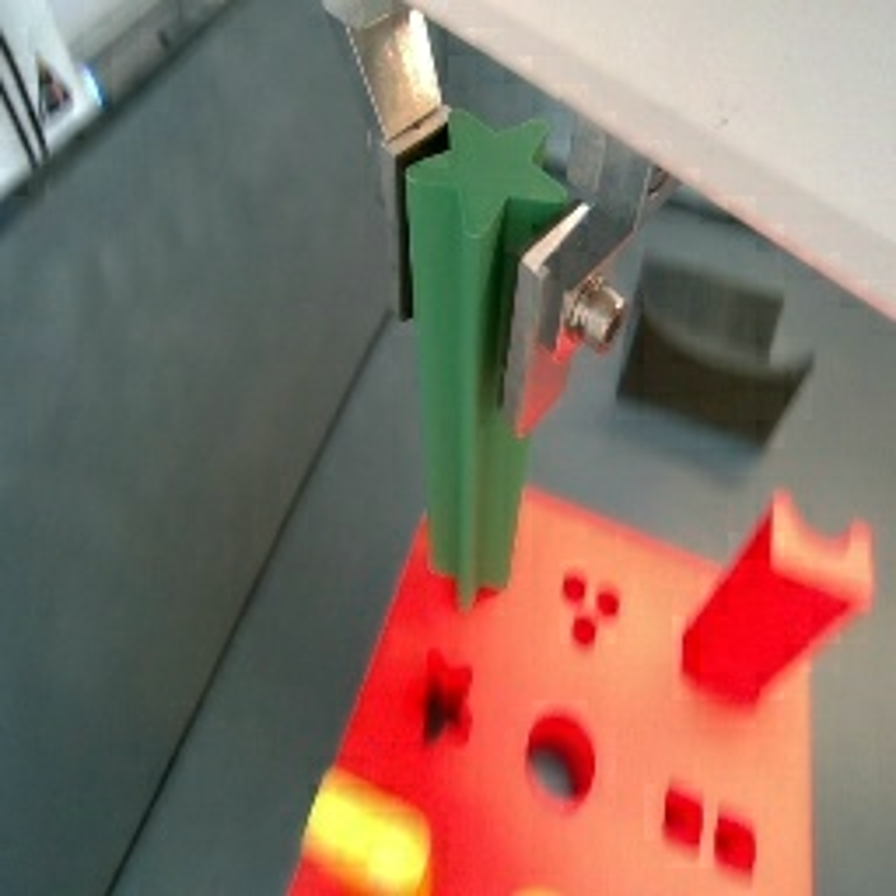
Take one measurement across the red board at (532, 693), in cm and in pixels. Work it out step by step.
True size ≈ 24.4 cm
Opposite edges: (362, 693), (806, 693)
Size in the image = 806 - 362 = 444 px
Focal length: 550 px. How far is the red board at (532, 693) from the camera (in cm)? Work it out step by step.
Distance from the camera = focal length * true size / size in the image = 550 * 24.4 / 444 = 30.2 cm
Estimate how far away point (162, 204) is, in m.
0.359
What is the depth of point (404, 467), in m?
0.425
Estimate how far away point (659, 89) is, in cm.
6.8
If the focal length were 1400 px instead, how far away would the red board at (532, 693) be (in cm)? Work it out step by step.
Distance from the camera = focal length * true size / size in the image = 1400 * 24.4 / 444 = 76.9 cm
